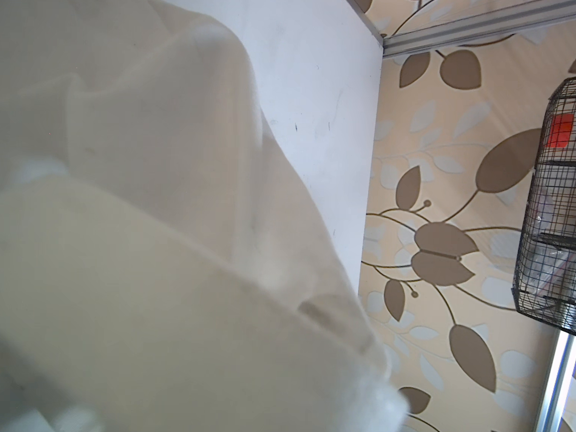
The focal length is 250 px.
(1) Which is nearer in depth, pixel (552,179) or pixel (413,116)?
Solution: pixel (552,179)
(2) Which is nearer in depth, pixel (487,151) or pixel (403,350)?
Solution: pixel (487,151)
(3) Which is nearer in depth, pixel (307,37) or pixel (484,102)?
Solution: pixel (307,37)
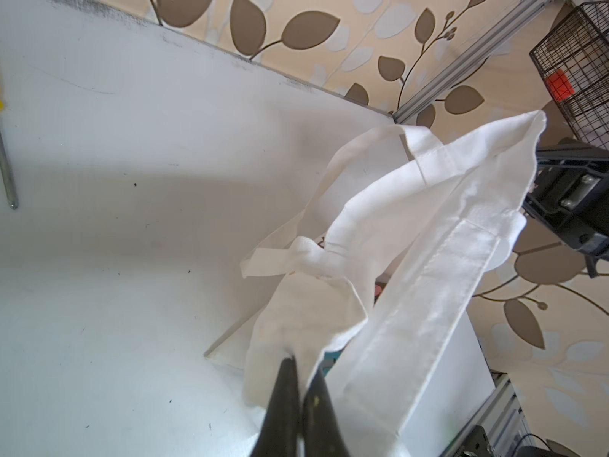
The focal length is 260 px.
(4) Which is nearer in depth, pixel (364,48) or pixel (92,278)?
Solution: pixel (92,278)
(5) Which is nearer in depth, pixel (121,385) or pixel (238,25)?
Solution: pixel (121,385)
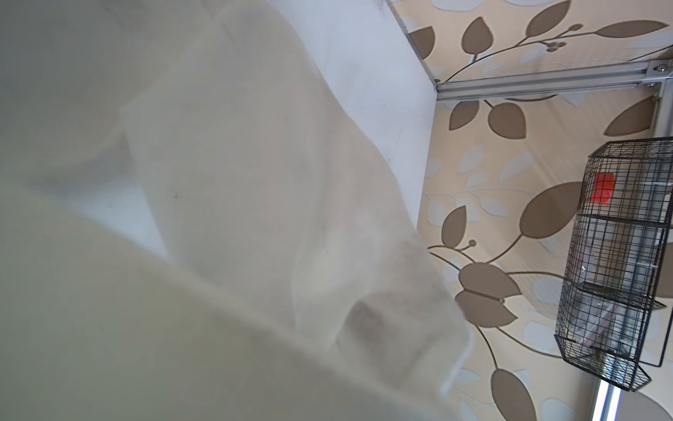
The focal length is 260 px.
(6) Which is nearer in depth, pixel (584,309) or pixel (501,184)?
Solution: pixel (584,309)
(7) Which is nearer in depth, pixel (501,291) or pixel (338,86)?
Solution: pixel (338,86)
